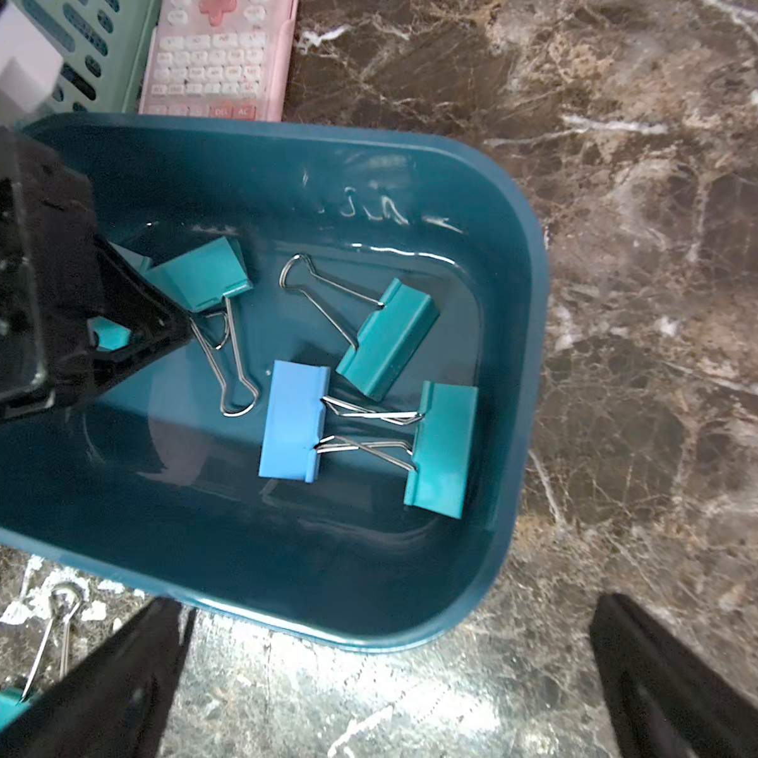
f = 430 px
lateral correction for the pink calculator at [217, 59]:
left: 9.0cm
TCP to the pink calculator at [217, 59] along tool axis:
20.9cm
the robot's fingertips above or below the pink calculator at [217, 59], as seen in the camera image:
below
